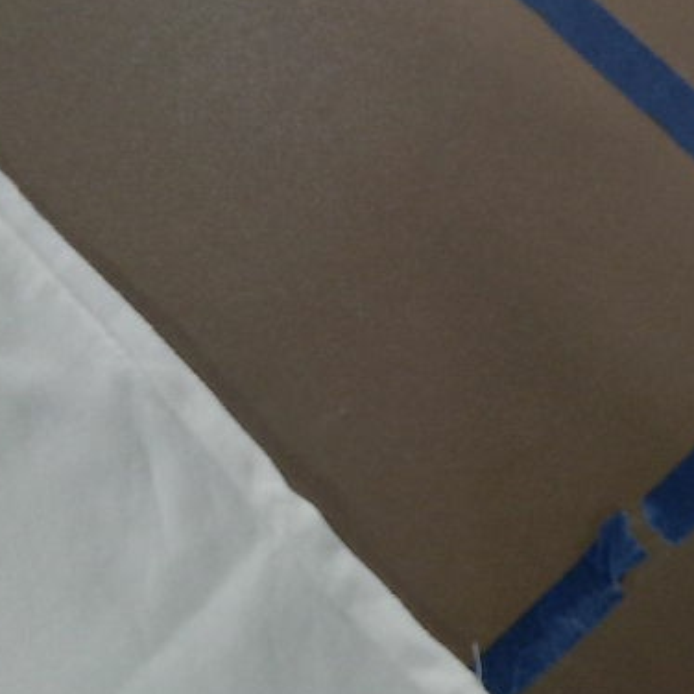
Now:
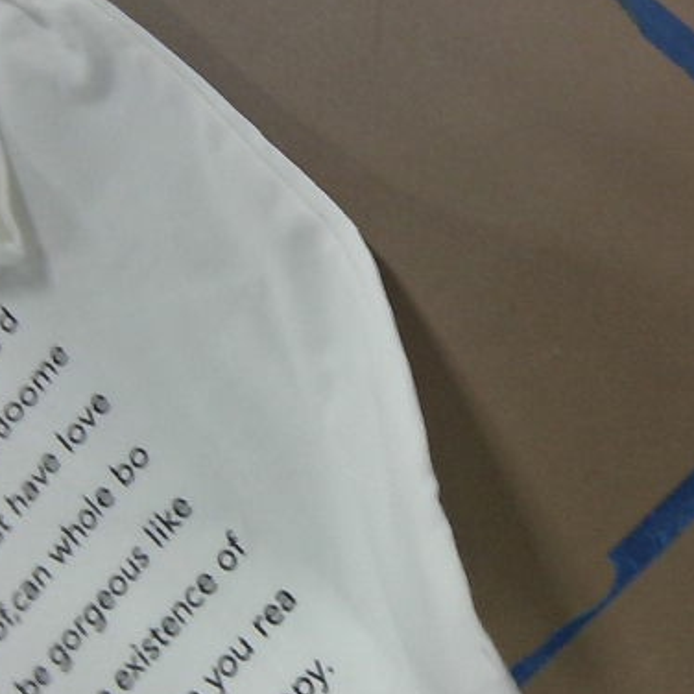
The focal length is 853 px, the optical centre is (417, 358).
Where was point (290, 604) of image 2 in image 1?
out of view
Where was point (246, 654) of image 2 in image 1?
out of view
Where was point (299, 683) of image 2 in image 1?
out of view
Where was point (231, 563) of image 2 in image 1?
out of view
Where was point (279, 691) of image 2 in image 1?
out of view
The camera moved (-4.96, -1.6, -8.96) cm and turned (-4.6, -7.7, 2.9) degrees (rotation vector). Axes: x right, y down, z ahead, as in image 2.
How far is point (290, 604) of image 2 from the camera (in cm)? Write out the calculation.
In image 1: out of view, so can't triangulate
Estimated depth ≈ 23.6 cm
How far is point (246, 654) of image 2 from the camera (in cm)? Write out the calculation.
In image 1: out of view, so can't triangulate
Estimated depth ≈ 23.7 cm
